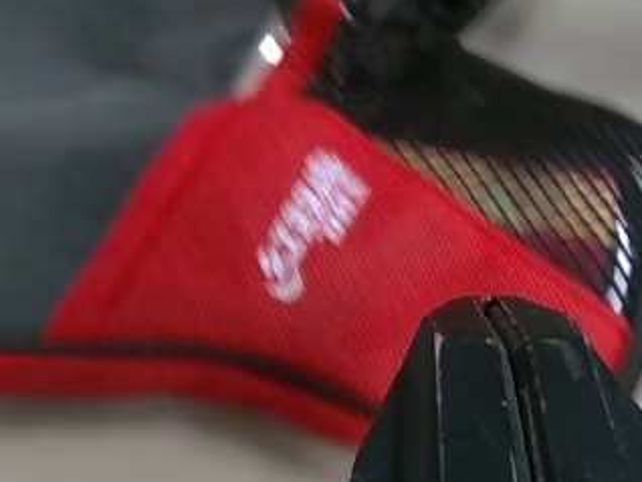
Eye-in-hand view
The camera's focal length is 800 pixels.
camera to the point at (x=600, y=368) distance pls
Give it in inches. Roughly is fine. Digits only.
3

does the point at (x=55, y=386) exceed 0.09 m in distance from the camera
yes

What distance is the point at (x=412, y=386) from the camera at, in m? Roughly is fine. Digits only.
0.07

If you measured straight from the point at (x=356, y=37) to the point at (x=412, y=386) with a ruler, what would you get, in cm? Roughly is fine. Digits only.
17

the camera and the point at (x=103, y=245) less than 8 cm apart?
no

